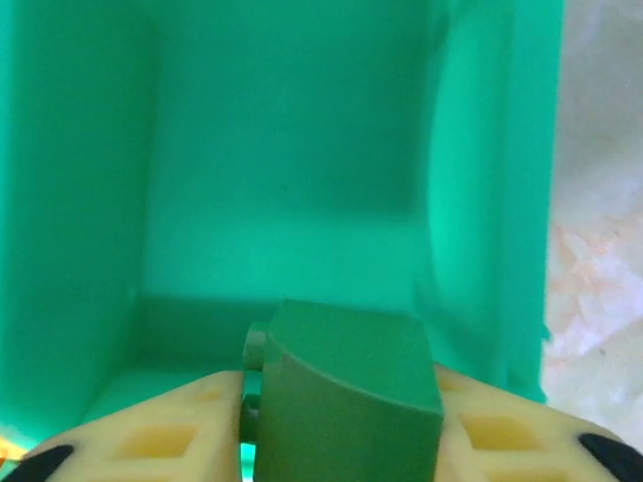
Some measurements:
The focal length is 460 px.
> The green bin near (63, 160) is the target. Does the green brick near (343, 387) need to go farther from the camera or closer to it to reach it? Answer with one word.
farther
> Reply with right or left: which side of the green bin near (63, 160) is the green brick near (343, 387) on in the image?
right
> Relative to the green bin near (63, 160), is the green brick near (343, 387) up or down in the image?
down
